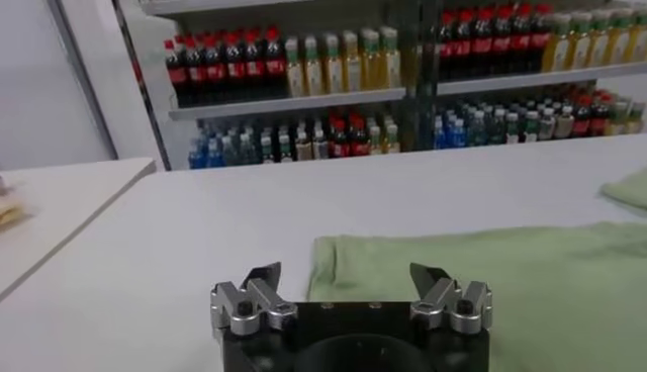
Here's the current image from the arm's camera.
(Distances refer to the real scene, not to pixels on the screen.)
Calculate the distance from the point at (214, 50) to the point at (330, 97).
427 millimetres
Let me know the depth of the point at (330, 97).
1199 millimetres
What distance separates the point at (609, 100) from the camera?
1295 millimetres
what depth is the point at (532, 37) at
1185 millimetres
